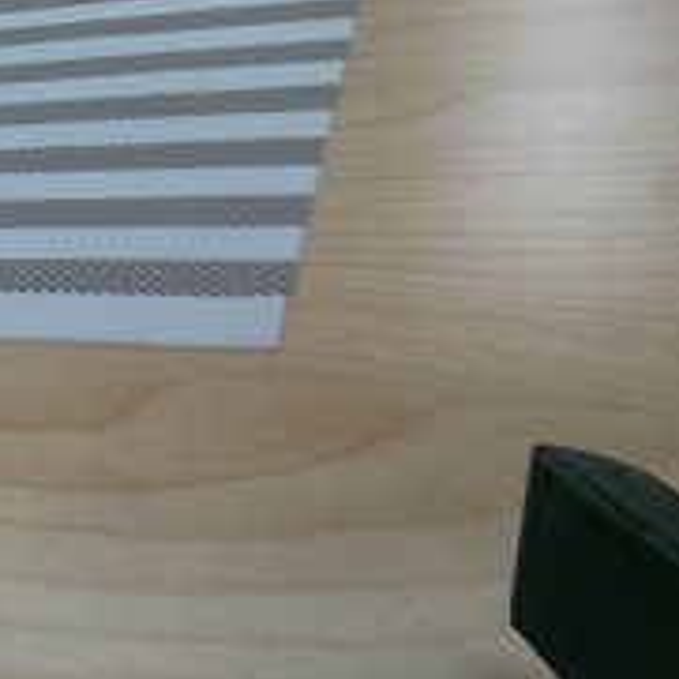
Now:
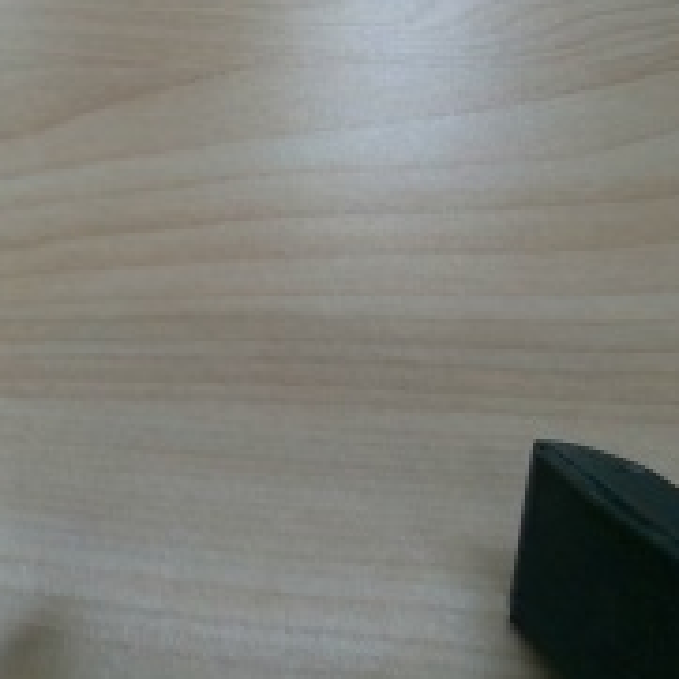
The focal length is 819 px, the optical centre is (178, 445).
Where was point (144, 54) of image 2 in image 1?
[643, 395]
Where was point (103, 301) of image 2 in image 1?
out of view
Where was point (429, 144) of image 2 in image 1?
out of view
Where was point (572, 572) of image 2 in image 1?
on the gripper
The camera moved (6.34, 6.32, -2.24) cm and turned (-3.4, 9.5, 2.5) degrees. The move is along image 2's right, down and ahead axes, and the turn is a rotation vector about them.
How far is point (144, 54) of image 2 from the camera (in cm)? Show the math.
Match in image 1: (643, 395)
Lens distortion: small
Without the rotation = (643, 395) rotated by (3.4, -9.5, -2.5) degrees = (476, 335)
Parallax in x = 476 - 144 = 332 px
Pixels from centre = 476 - 178 = 298 px
Depth = (focal length * move right - pixels from centre * move ahead) / parallax = (819 * 6.34 - 298 * (-2.24)) / 332 = (5192.46 - (-667.52)) / 332 = 5859.98 / 332 = 17.7 cm
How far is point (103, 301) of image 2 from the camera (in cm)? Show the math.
Match in image 1: out of view, so can't triangulate
Depth ≈ 13.9 cm
